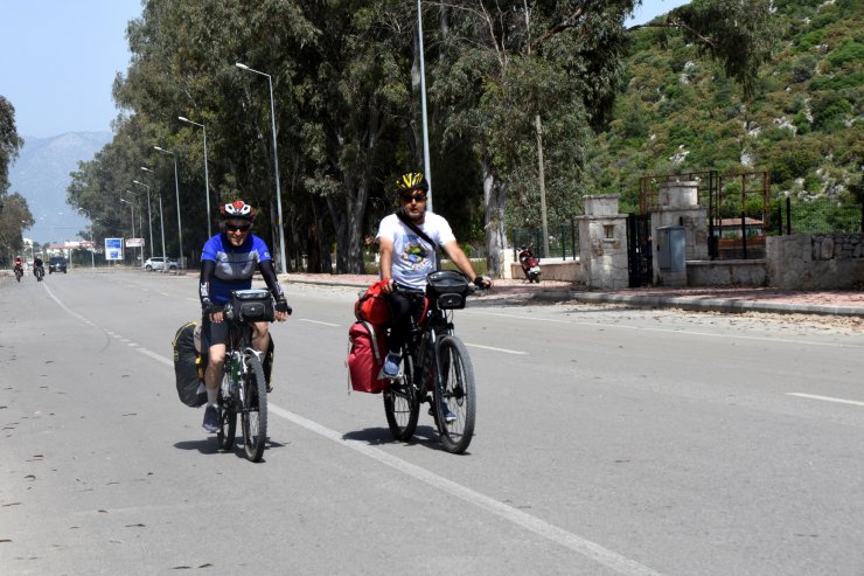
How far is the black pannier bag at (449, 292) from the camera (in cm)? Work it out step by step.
Opposite edges: (426, 291), (472, 291)
True size: about 30.4 cm
Size in pixels = 472 - 426 = 46 px
Focal length: about 1250 px
Depth = focal length * true size / size in pixels = 1250 * 30.4 / 46 = 826.1 cm
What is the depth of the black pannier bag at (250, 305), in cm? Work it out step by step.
Opposite edges: (225, 307), (274, 307)
True size: about 33.3 cm
Size in pixels = 274 - 225 = 49 px
Depth = focal length * true size / size in pixels = 1250 * 33.3 / 49 = 849.5 cm
